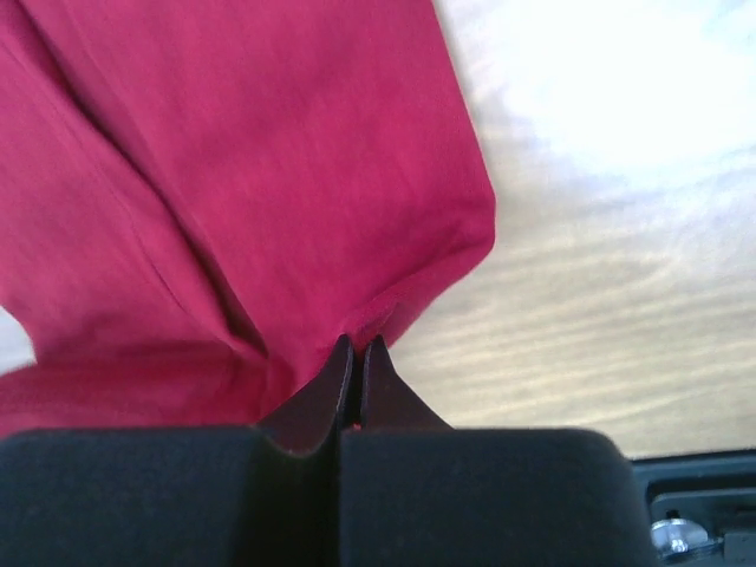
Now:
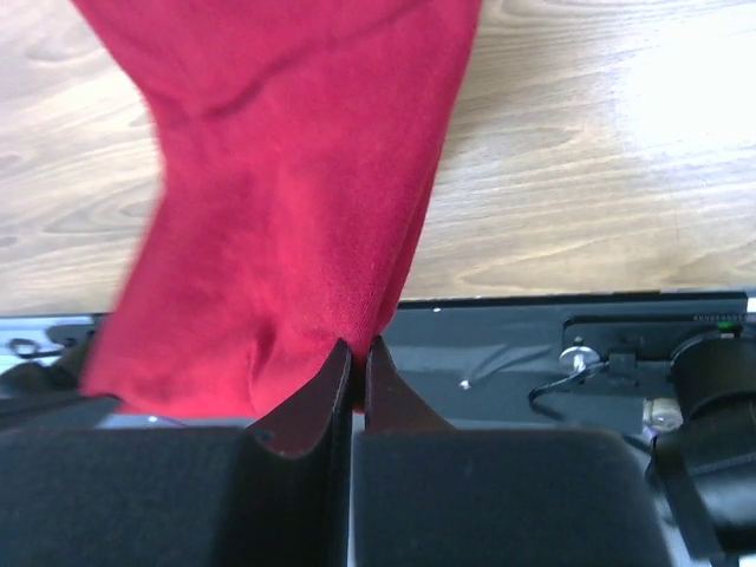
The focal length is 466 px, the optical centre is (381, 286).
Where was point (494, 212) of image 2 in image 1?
[538, 372]
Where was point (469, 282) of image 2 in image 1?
hidden
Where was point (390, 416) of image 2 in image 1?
on the gripper
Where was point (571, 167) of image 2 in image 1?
[653, 309]
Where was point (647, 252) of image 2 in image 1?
out of view
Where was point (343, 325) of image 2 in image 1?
moved
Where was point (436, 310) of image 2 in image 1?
hidden
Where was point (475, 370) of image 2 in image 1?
hidden
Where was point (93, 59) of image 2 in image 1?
out of view
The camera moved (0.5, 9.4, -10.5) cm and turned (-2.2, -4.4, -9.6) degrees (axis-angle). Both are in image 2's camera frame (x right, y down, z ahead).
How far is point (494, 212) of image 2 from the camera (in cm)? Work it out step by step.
Match in image 1: (538, 372)
Lens distortion: small
Without the rotation = (538, 372) rotated by (2.2, 4.4, 9.6) degrees = (562, 384)
Parallax in y = 384 − 212 = 172 px
Pixels from centre = 384 − 286 = 98 px
Depth = (focal length × move down − pixels from centre × move ahead) ÷ parallax = (466 × 9.4 − 98 × (-10.5)) ÷ 172 = (4380.4 − (-1029)) ÷ 172 = 5409.4 ÷ 172 = 31.4 cm
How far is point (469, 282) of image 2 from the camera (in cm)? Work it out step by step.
Match in image 1: hidden, so can't triangulate
Estimated depth ≈ 35.0 cm
